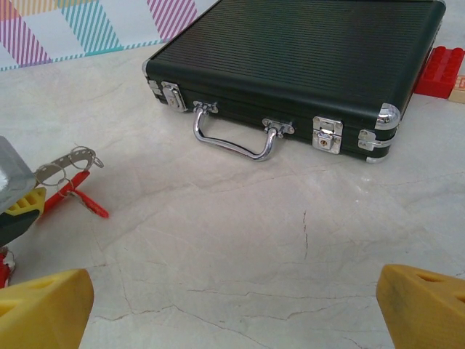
To grasp the black case near (304, 50), the jaws have to slide right.
In the wrist camera image, the vertical offset of the red block near (439, 72) from the gripper's pointing line is 3.8 centimetres up.
The along-axis distance from the fingertips to the black case near (304, 50) works out to 25.9 centimetres.
To center on the red block near (439, 72), the arm must translate right.
The remaining forward travel before the fingers are even with the red block near (439, 72) is 25.4 centimetres.
